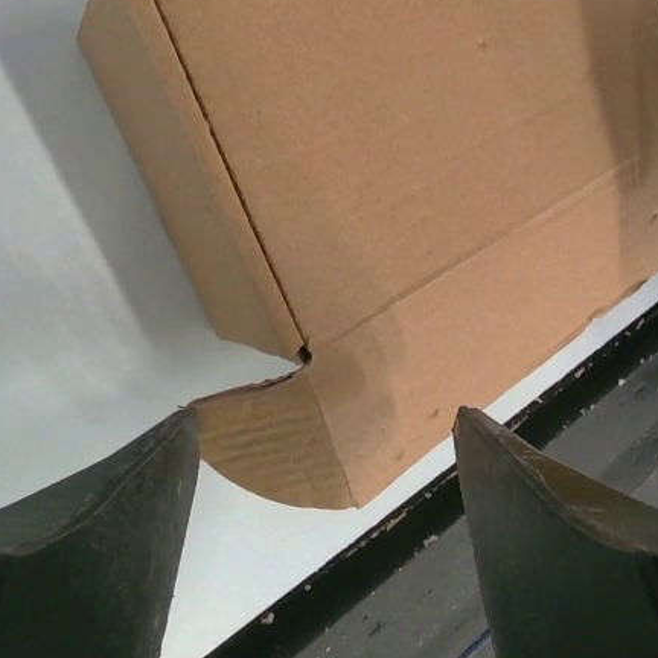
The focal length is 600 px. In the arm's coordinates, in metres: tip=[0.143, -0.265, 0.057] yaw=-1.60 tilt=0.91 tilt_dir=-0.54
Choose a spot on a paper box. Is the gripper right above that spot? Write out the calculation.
Paper box: pixel (418, 165)
Spot straight below the gripper: (319, 413)
Offset right in the image ≈ 0.029 m
Offset up in the image ≈ 0.063 m
Image right, in the arm's axes = (cos(yaw), sin(yaw)) = (cos(-1.60), sin(-1.60)) = (-0.029, -1.000)
Image up, in the arm's axes = (-sin(yaw), cos(yaw)) = (1.000, -0.029)
Move = offset right × image right + offset up × image up = 0.029 × (-0.029, -1.000) + 0.063 × (1.000, -0.029) = (0.062, -0.031) m
Goal = tip + move = (0.143, -0.265) + (0.062, -0.031) = (0.205, -0.296) m
Distance to move = √(0.062² + (-0.031)²) = 0.069 m
Lined up (within 0.02 m)? 0.069 ≥ 0.02, so no
